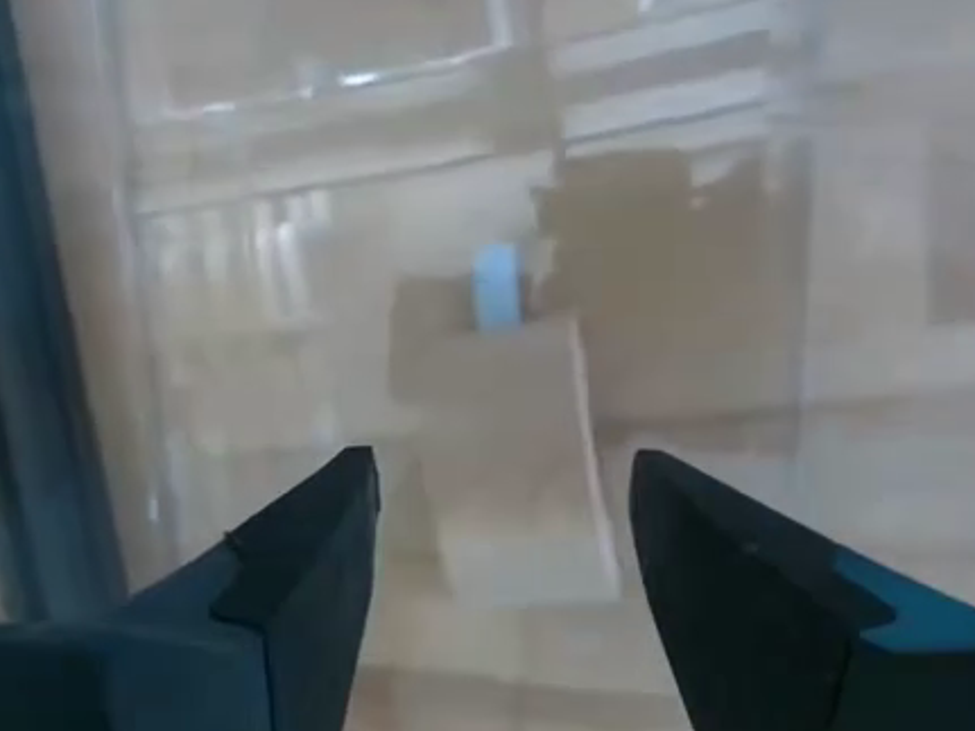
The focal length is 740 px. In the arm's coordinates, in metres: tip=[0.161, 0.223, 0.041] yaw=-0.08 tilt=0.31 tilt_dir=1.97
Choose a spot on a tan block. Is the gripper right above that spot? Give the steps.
Tan block: at (521, 453)
Spot straight below the gripper: (513, 436)
Error right in the image ≈ 0.001 m
Error up in the image ≈ -0.004 m
Image right, in the arm's axes = (cos(yaw), sin(yaw)) = (cos(-0.08), sin(-0.08)) = (0.997, -0.080)
Image up, in the arm's axes = (-sin(yaw), cos(yaw)) = (0.080, 0.997)
Move = error right · image right + error up · image up = 0.001 · (0.997, -0.080) + (-0.004) · (0.080, 0.997) = (0.001, -0.004) m
Target = tip + move = (0.161, 0.223) + (0.001, -0.004) = (0.162, 0.219) m
Length of the move = √(0.001² + (-0.004)²) = 0.004 m
Lined up (within 0.02 m)? 0.004 < 0.02, so yes
